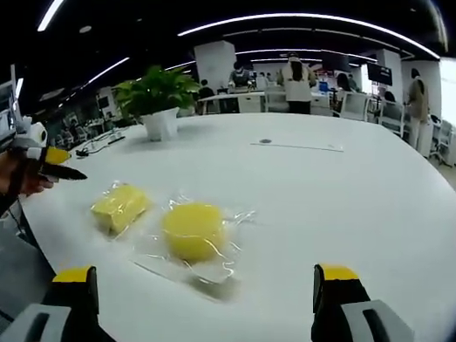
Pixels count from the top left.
Say whether the potted plant appears up or down from the yellow block seen at column 193, row 226 in the image.
1: up
2: down

1

In this wrist-camera image, is the potted plant farther from the camera than the yellow block seen at column 193, row 226 or closer to it?
1: farther
2: closer

1

With the gripper fingers opening to 160 mm, is the yellow block seen at column 193, row 226 too wide to fit between them?
1: Yes
2: No

2

